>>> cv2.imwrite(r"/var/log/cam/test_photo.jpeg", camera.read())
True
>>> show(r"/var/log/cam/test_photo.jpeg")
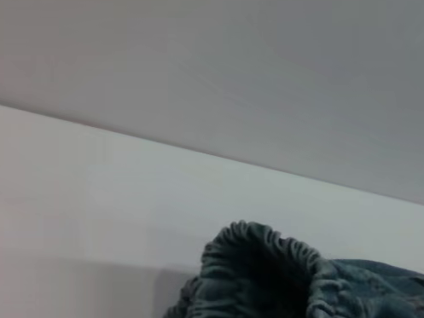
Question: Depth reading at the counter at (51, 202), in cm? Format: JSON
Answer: {"answer_cm": 27.8}

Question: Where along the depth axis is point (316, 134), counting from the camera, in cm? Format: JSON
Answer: {"answer_cm": 36.0}

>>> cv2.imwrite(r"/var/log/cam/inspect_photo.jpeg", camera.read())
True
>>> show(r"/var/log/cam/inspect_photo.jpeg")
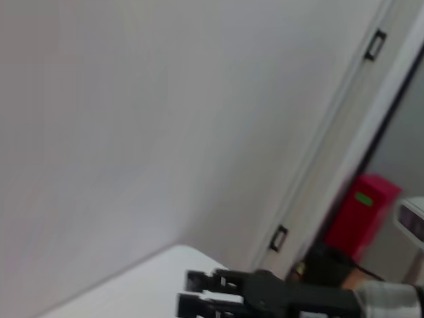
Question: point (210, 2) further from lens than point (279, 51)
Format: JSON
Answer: {"answer": false}

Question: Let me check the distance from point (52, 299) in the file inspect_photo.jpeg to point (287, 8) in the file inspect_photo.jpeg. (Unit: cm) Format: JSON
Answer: {"answer_cm": 45.6}

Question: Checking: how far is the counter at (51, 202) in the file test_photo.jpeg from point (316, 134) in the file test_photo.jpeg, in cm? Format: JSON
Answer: {"answer_cm": 18.2}

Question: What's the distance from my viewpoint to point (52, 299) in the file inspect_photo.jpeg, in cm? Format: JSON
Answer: {"answer_cm": 51.3}

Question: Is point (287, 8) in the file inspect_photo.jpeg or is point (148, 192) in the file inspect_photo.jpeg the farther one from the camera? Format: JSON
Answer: {"answer": "point (287, 8) in the file inspect_photo.jpeg"}

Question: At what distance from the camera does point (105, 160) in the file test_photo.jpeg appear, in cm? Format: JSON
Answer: {"answer_cm": 31.8}

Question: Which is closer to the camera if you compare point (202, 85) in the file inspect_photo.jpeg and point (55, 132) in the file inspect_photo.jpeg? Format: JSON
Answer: {"answer": "point (55, 132) in the file inspect_photo.jpeg"}

